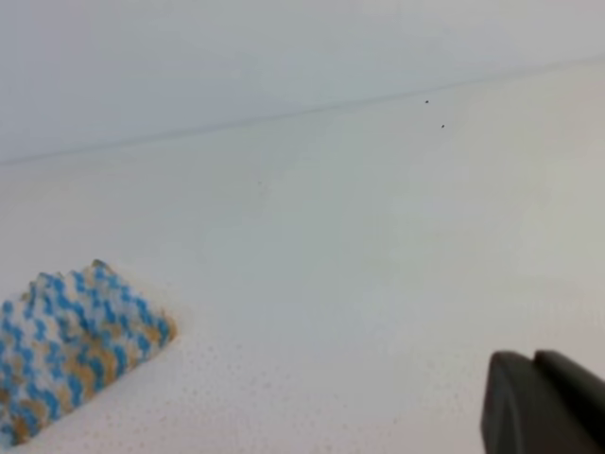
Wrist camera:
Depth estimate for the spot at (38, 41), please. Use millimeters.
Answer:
490 mm.
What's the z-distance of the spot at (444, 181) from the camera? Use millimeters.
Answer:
458 mm.
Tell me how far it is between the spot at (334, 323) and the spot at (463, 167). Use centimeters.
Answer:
20.2 cm.
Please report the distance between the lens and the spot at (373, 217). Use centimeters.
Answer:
42.8 cm.
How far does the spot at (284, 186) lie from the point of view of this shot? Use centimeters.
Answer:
46.9 cm.
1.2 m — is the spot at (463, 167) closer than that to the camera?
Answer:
Yep.
